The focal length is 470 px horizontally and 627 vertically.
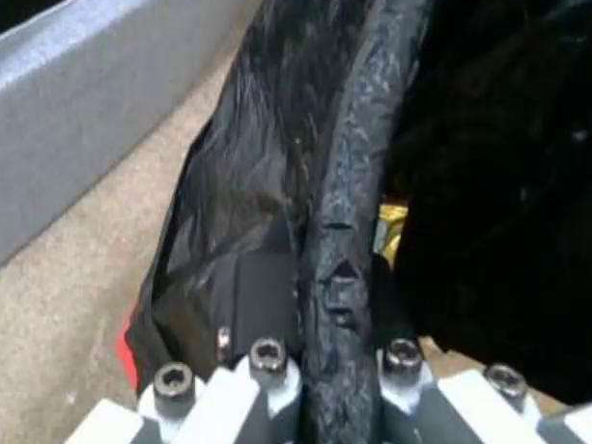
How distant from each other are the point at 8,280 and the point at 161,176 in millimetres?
212

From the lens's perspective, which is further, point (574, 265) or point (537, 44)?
point (574, 265)

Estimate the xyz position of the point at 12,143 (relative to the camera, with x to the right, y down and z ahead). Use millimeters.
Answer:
(-289, -60, 460)

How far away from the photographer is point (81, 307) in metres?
0.511

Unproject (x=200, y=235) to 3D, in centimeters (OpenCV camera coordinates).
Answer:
(-3.2, 0.3, 15.5)

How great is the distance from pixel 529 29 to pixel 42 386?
0.477m

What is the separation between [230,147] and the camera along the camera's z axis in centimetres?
15.9

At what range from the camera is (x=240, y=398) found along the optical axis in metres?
0.083

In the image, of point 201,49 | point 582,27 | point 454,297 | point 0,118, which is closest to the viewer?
point 582,27

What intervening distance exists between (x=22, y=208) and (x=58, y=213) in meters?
0.054

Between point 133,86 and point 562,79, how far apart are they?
0.506m

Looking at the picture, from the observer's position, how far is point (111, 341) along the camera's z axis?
49.6 cm

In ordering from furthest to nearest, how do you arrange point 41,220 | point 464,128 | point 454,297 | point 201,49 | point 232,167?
point 201,49 → point 41,220 → point 454,297 → point 464,128 → point 232,167

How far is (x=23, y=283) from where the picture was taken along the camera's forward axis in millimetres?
514

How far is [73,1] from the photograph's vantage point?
493mm

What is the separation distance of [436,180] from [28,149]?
0.431m

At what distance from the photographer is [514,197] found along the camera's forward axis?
23.2 cm

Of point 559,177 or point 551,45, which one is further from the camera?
point 559,177

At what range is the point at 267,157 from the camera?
0.146m

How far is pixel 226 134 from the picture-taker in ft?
0.532

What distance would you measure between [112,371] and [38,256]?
0.153 metres

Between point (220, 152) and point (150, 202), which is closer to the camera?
point (220, 152)

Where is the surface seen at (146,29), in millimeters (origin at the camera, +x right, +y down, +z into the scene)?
(-182, -175, 565)
